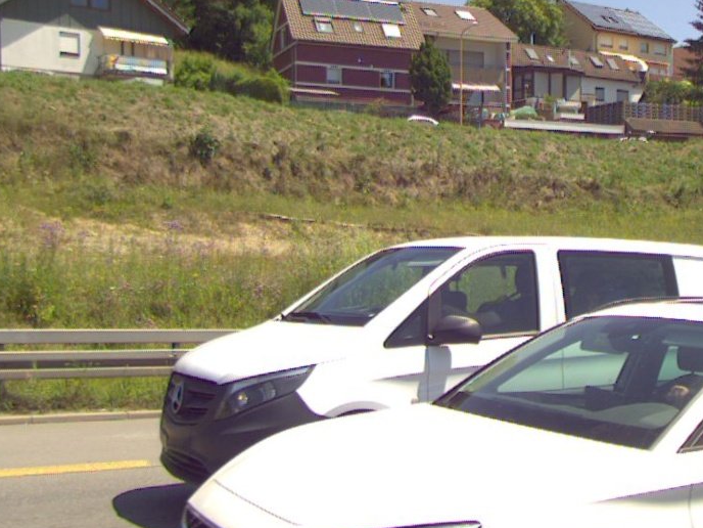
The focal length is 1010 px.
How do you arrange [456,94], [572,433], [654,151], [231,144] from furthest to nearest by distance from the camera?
[456,94]
[654,151]
[231,144]
[572,433]

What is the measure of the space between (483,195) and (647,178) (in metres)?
10.5

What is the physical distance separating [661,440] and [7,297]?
1426 cm

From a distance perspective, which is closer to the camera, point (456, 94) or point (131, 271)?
point (131, 271)

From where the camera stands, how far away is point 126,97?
4356 centimetres

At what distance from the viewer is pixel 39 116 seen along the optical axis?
3962 cm

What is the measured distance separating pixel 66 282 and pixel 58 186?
20.5 m

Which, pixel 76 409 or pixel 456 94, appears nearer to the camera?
pixel 76 409

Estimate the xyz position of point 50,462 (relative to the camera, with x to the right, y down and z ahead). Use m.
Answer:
(-2.37, 1.52, 8.27)

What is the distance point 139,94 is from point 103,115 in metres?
2.89

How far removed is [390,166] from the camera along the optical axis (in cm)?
4649

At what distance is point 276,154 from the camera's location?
44.0 meters

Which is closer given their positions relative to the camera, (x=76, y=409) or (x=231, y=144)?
(x=76, y=409)

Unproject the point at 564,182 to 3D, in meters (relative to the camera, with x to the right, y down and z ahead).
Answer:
(10.72, -3.90, 49.53)

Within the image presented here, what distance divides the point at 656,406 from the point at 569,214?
140ft

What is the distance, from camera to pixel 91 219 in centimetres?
3508

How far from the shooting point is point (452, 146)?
164ft

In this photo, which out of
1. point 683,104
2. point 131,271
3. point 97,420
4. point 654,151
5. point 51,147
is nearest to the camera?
point 97,420

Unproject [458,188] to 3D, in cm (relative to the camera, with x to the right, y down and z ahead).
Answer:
(507, -338, 4690)

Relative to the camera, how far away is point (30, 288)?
16487 millimetres

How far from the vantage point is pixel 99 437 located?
31.7 feet

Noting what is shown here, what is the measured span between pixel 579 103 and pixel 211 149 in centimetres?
4141

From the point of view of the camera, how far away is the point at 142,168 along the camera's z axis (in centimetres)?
3972
